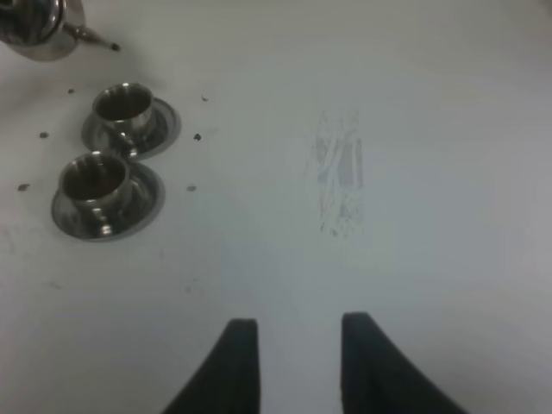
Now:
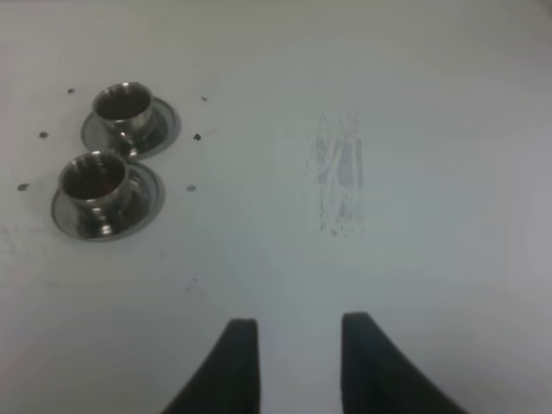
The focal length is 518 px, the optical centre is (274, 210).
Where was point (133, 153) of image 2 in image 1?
[133, 153]
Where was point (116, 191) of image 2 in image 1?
[116, 191]
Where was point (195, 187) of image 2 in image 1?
[195, 187]
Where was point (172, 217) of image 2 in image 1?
[172, 217]
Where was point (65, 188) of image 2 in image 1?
[66, 188]
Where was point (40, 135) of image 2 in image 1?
[41, 136]
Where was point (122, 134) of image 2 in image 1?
[123, 134]
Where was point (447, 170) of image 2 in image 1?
[446, 170]
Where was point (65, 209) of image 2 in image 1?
[65, 209]
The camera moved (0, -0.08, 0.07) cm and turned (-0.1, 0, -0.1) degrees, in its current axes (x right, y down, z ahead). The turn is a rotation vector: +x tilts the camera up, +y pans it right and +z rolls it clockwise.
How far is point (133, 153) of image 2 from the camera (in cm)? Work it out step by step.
Match in image 1: (133, 153)
Lens distortion: small
With the camera's turn undone = (133, 153) rotated by (0.1, 0, 0.1) degrees = (133, 152)
Shift in y = 152 - 153 = -1 px, too small to triangulate
Estimated depth ~ 51.3 cm
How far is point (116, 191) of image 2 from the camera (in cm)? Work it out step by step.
Match in image 1: (116, 191)
Lens distortion: small
With the camera's turn undone = (116, 191) rotated by (0.1, 0, 0.1) degrees = (116, 190)
Shift in y = 190 - 191 = -1 px, too small to triangulate
Estimated depth ~ 43.8 cm
